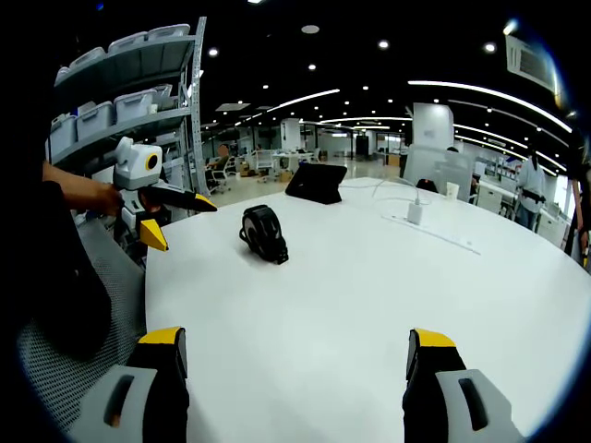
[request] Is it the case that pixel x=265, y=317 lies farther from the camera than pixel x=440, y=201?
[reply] no
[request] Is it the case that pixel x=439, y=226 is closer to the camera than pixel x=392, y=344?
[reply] no
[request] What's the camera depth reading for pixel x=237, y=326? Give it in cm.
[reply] 20.6 cm
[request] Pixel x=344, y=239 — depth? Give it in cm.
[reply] 39.5 cm
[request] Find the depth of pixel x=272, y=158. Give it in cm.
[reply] 491.2 cm
